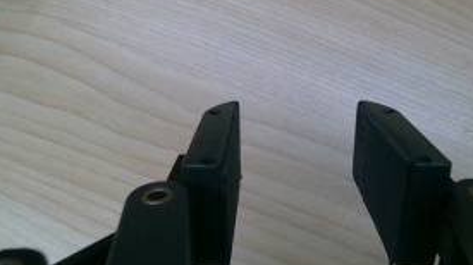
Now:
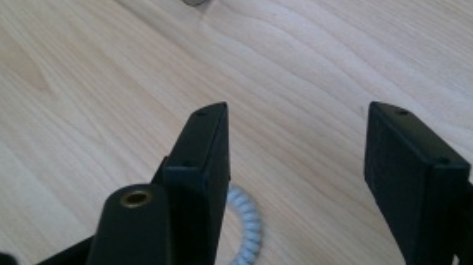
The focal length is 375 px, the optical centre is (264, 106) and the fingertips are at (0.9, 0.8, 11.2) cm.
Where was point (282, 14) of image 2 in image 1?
[26, 42]
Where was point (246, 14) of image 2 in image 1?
out of view
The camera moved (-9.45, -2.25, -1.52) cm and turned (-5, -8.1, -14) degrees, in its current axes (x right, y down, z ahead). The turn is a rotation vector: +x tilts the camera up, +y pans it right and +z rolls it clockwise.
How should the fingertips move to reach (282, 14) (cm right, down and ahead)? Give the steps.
Match in image 1: (26, 42)
Lens distortion: small
With the camera's turn undone = (26, 42) rotated by (5, 8.1, 14) degrees = (114, -33)
Parallax in x = 114 − 282 = -168 px
Pixels from centre = 114 − 264 = -150 px
Depth = (focal length × move right − pixels from centre × move ahead) / parallax = (375 × (-9.45) − (-150) × (-1.52)) / (-168) = (-3543.75 − 228) / (-168) = -3771.75 / (-168) = 22.5 cm
Right of the camera = (x − centre x) × depth / focal length = (282 − 264) × 22.5 / 375 = 1.1 cm
Down from the camera = (y − centre y) × depth / focal length = (14 − 106) × 22.5 / 375 = -5.5 cm
From the fingertips = (right, down, depth) − fingertips = (1.1, -5.5, 22.5) − (0.9, 0.8, 11.2) = (0.2, -6.3, 11.3) cm
Between the fingers? no
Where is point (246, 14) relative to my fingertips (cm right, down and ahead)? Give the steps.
Match in image 1: out of view, so can't triangulate
Estimated depth ≈ 22.3 cm
Right of the camera = (x − centre x) × depth / focal length = (246 − 264) × 22.3 / 375 = -1.1 cm
Down from the camera = (y − centre y) × depth / focal length = (14 − 106) × 22.3 / 375 = -5.5 cm
From the fingertips = (right, down, depth) − fingertips = (-1.1, -5.5, 22.3) − (0.9, 0.8, 11.2) = (-2.0, -6.3, 11.1) cm
Between the fingers? no
